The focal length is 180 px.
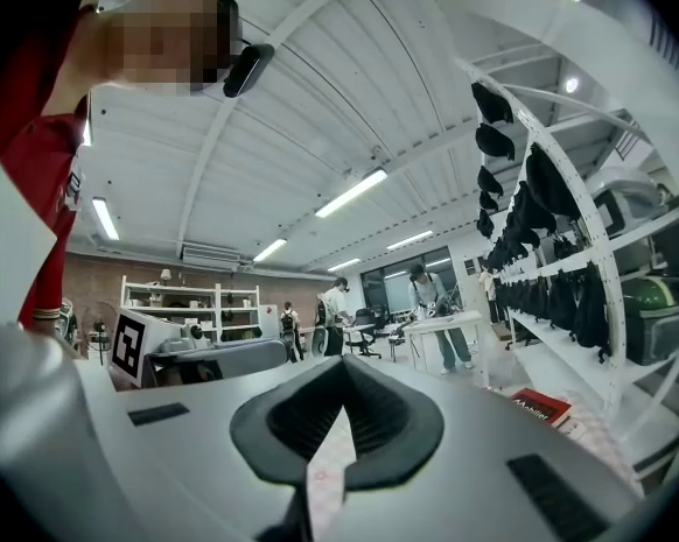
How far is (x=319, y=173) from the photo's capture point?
7.494 ft

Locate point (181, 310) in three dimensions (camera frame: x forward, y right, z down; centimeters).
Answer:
(293.8, -330.7, 83.4)

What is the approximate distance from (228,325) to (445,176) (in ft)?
18.01

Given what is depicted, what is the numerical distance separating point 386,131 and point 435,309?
222.7 centimetres

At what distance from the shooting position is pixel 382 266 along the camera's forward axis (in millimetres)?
5215

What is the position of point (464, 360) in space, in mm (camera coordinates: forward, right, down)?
(1939, 1699, 1230)

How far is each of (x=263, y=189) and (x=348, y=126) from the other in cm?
151.3

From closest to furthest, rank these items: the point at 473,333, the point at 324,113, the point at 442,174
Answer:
the point at 324,113, the point at 442,174, the point at 473,333

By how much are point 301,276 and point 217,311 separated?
2.68m

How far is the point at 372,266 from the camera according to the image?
5.33m

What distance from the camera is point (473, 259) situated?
13.411ft

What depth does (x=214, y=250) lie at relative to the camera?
355.9 cm

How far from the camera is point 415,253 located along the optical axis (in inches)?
197.64

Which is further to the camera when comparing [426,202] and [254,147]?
[426,202]

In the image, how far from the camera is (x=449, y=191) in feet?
9.67

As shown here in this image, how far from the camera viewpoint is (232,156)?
1.73 m

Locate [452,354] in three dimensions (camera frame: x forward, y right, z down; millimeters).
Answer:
(1981, 1496, 1128)

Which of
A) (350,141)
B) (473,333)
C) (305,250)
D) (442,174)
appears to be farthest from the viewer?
(305,250)

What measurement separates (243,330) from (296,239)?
2613mm

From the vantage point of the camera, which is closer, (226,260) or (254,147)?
(254,147)

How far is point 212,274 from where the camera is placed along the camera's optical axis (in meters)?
4.02

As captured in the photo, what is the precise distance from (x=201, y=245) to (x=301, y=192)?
2646 millimetres

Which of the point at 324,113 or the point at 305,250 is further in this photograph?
the point at 305,250
